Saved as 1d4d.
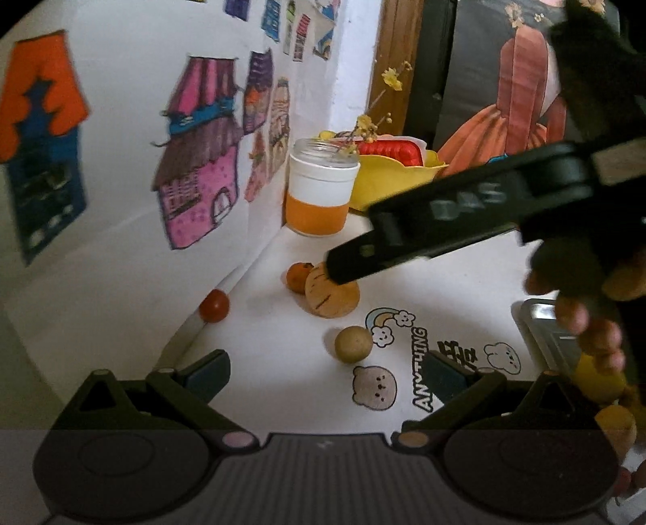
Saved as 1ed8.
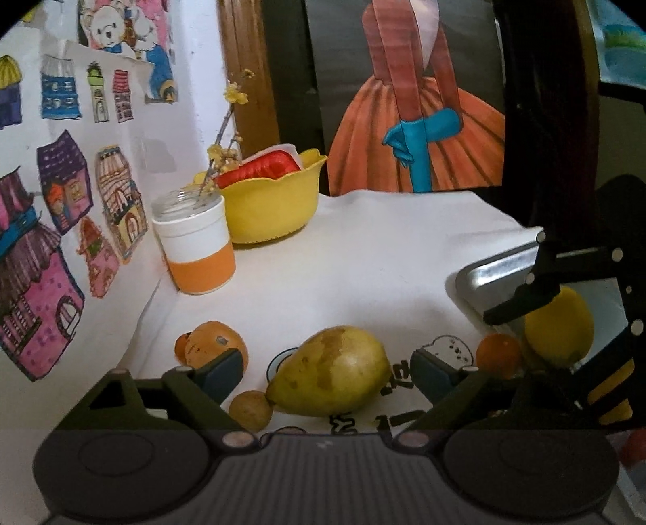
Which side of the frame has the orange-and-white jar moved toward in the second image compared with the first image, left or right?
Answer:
left
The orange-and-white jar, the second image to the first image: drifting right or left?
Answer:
right
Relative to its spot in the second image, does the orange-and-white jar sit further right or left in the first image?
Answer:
right
